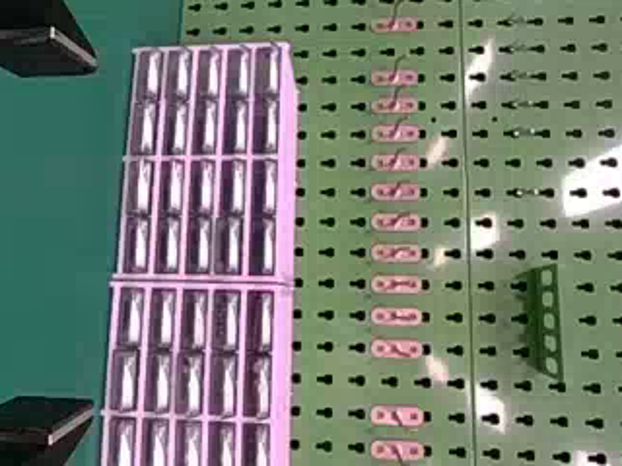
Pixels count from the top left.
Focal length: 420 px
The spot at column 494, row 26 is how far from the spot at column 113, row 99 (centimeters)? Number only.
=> 61.9
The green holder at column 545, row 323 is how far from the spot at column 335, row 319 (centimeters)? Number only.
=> 30.3
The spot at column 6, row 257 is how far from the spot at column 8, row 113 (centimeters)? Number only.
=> 12.9
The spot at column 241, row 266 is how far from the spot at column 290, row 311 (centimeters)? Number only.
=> 14.7
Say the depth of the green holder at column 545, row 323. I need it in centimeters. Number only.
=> 60.3
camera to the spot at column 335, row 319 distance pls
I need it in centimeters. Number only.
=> 65.8
